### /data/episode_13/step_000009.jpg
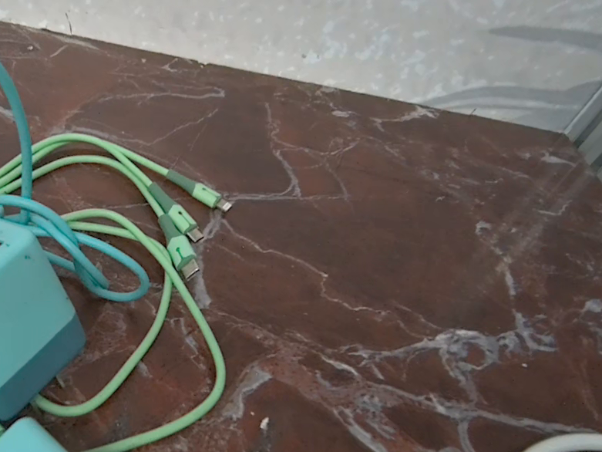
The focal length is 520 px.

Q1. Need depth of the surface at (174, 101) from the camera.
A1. 35.0 cm

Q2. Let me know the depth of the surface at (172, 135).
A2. 32.1 cm

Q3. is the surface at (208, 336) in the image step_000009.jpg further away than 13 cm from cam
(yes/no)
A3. yes

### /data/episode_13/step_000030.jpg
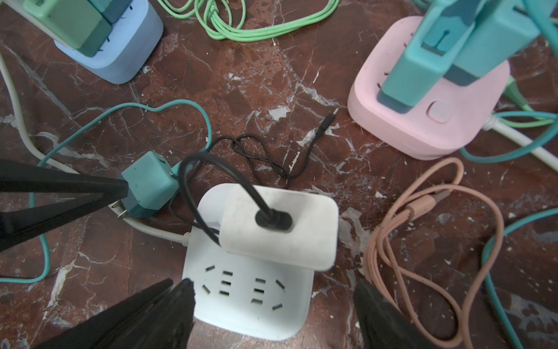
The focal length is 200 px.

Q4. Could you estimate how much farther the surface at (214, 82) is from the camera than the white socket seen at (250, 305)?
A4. 8.1 cm

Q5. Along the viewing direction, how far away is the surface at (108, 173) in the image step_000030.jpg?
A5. 21.3 cm

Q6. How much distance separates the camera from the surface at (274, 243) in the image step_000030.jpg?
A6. 9.0 cm

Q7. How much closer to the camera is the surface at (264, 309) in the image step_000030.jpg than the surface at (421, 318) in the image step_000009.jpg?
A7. 14.3 cm

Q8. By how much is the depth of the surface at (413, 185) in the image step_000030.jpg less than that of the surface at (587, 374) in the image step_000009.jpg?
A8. 13.7 cm

